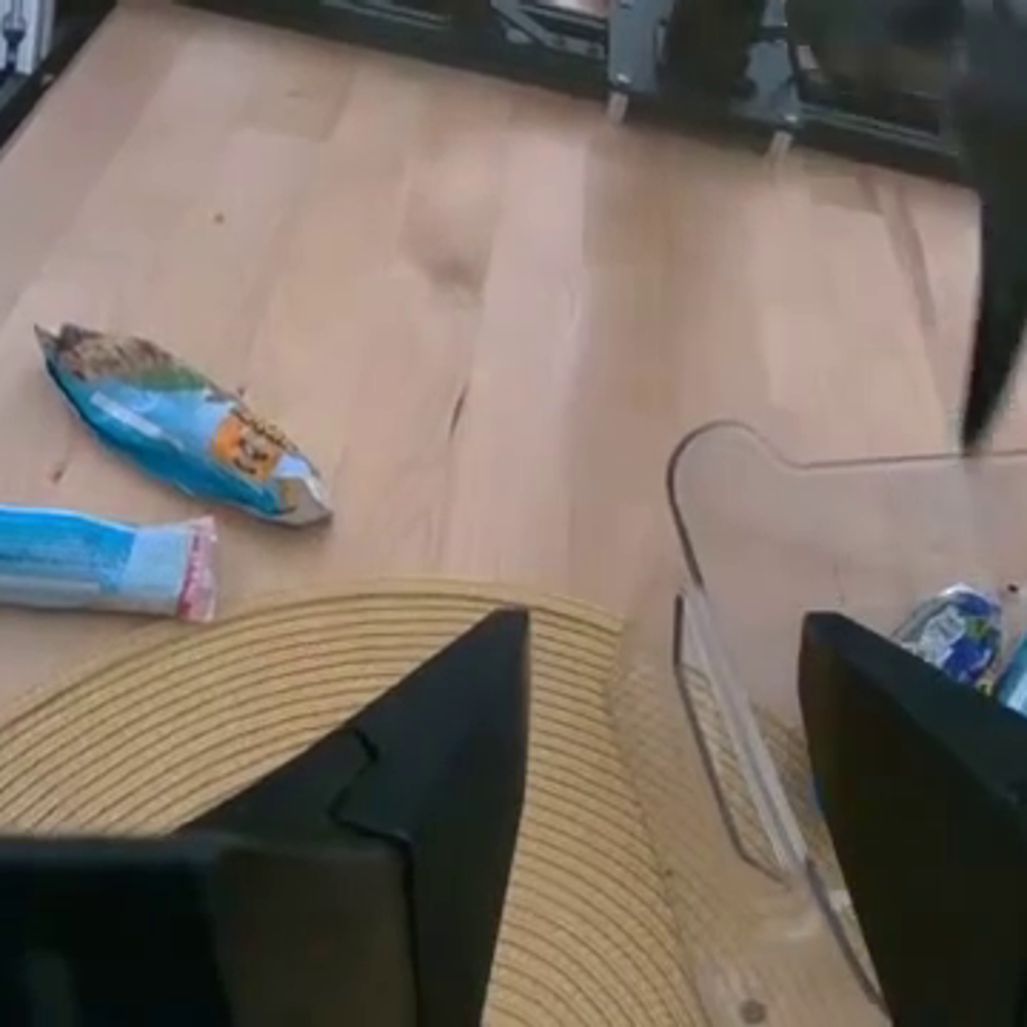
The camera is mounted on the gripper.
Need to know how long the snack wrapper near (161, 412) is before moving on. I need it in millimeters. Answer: Roughly 126 mm
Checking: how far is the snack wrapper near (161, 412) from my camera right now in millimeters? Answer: Roughly 333 mm
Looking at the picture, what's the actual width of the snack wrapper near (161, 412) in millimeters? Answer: Roughly 39 mm
